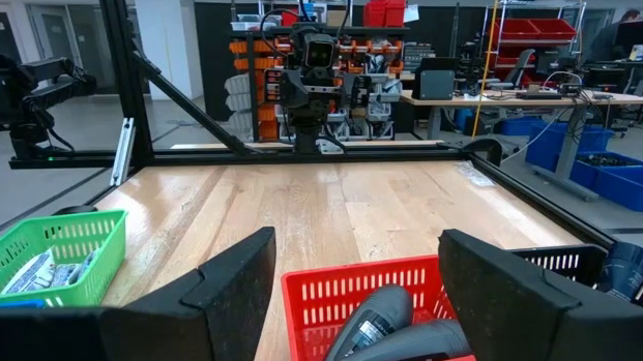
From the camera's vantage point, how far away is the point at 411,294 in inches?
12.03

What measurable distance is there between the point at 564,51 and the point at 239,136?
4.116 metres

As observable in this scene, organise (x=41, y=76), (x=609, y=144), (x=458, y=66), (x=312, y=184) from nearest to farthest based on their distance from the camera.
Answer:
(x=312, y=184), (x=41, y=76), (x=458, y=66), (x=609, y=144)

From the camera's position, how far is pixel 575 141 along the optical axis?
264.9cm

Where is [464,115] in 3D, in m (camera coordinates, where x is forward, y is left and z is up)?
(4.248, -1.826, 0.833)

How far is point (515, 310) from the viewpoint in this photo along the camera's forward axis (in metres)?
0.068

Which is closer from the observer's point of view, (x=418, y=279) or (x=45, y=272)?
(x=418, y=279)

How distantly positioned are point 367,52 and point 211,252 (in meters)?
2.053

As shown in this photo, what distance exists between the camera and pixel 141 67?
651mm

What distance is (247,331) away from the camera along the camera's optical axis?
79mm

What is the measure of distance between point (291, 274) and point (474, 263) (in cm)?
21.9

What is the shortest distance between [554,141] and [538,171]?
28.5 cm

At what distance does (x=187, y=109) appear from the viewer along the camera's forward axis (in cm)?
68.8

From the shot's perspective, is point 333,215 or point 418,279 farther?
point 333,215

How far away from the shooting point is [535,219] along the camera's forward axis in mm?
490

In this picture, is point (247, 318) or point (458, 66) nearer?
point (247, 318)

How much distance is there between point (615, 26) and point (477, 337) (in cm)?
587.1

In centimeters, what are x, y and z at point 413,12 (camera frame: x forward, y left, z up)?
(439.7, -121.9, 221.9)

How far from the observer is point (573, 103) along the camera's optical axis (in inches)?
90.36

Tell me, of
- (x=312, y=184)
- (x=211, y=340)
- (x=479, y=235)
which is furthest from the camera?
(x=312, y=184)

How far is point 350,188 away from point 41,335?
1.887ft

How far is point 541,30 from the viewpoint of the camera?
4.071 meters

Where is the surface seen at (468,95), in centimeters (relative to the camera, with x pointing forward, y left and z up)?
(232.5, -102.9, 59.4)
